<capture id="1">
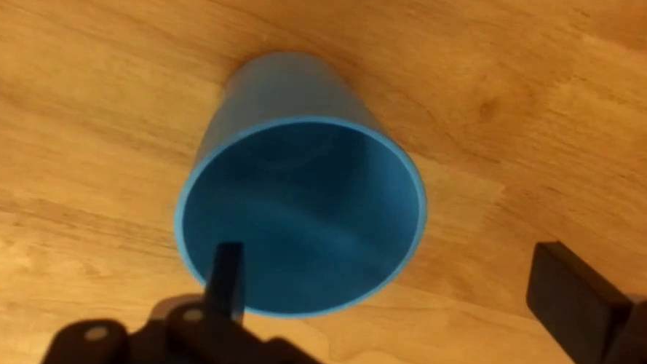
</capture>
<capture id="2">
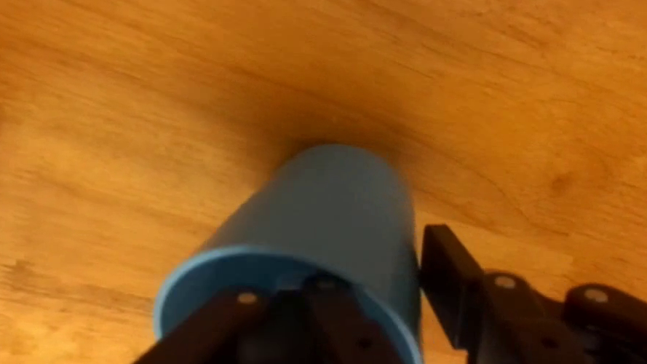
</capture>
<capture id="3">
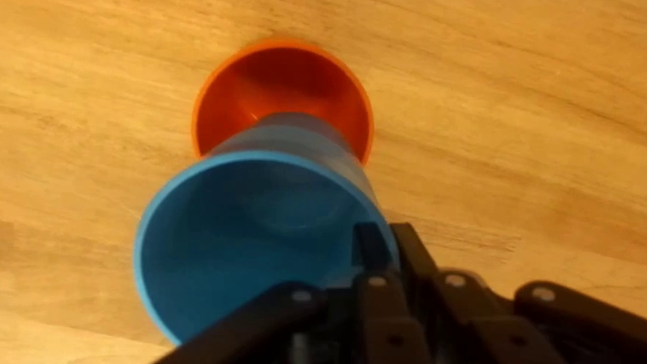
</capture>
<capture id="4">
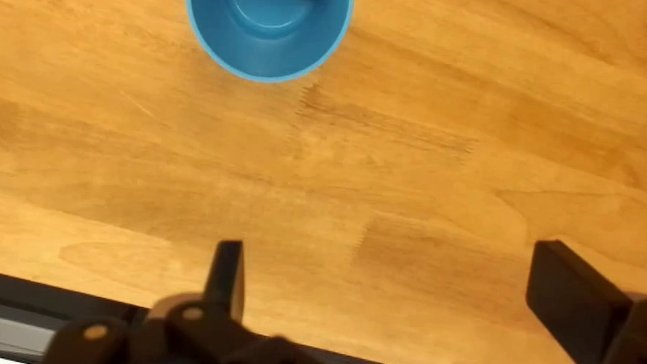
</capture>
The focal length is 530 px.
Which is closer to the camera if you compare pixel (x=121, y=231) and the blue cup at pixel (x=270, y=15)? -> blue cup at pixel (x=270, y=15)
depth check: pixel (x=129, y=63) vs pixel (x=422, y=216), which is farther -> pixel (x=422, y=216)
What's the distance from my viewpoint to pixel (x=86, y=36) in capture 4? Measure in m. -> 0.351
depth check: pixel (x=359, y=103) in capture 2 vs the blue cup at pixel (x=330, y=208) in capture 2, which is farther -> pixel (x=359, y=103) in capture 2
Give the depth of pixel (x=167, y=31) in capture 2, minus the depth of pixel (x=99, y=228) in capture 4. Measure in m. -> -0.228
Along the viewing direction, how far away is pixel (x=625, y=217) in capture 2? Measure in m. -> 0.254
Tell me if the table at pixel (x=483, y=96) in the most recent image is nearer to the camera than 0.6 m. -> Yes
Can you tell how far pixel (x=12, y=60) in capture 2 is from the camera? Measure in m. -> 0.179
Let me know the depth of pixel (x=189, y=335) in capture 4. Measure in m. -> 0.105
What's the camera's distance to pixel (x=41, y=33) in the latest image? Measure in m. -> 0.348
